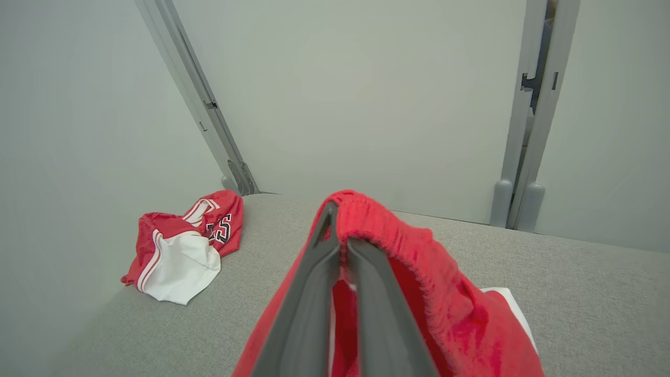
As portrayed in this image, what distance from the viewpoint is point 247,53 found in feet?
2.593

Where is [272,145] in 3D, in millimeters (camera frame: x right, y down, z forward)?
(-236, -160, 984)

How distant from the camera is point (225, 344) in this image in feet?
1.026

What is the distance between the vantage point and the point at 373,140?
0.770 m

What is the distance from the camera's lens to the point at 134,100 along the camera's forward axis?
2.358 feet

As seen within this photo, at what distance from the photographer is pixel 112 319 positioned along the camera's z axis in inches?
15.60

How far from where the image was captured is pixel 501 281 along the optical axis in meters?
0.305

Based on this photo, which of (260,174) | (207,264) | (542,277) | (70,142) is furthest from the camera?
(260,174)

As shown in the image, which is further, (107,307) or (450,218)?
(450,218)

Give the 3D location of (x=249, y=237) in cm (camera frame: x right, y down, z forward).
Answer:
(-15.6, 9.2, 47.3)

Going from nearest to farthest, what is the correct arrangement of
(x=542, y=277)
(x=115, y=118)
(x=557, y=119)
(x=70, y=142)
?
1. (x=542, y=277)
2. (x=557, y=119)
3. (x=70, y=142)
4. (x=115, y=118)

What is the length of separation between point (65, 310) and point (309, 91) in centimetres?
86.6

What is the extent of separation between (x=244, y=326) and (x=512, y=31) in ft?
2.241

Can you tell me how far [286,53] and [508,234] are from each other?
0.700 meters

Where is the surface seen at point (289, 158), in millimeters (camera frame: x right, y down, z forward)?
(-170, -110, 982)

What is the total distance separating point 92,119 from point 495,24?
0.960 meters

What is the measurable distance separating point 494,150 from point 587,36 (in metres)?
0.269

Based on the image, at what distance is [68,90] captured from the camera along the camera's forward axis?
590 millimetres

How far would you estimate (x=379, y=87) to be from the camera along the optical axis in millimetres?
666

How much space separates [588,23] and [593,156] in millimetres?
269

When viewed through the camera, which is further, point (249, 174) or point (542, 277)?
point (249, 174)

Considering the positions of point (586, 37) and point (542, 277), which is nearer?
point (542, 277)

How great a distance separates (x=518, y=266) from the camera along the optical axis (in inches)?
12.62
